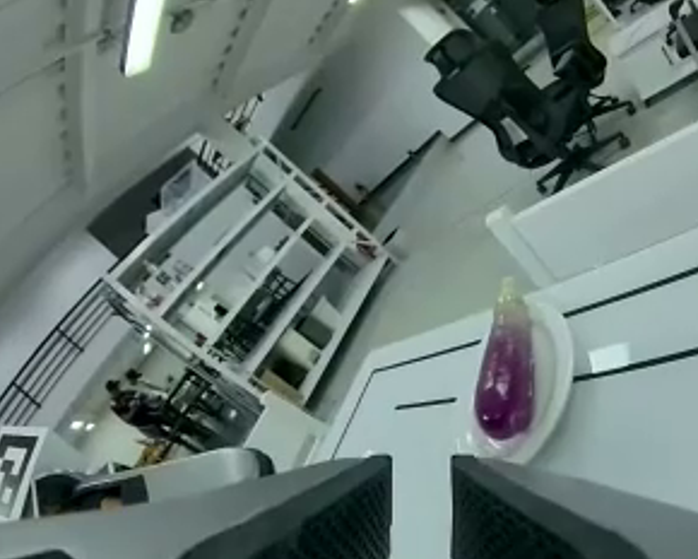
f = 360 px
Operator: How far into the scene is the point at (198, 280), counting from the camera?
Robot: 9.0 feet
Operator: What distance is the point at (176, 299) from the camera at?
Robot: 8.2 feet
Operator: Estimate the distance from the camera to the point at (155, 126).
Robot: 10.6 feet
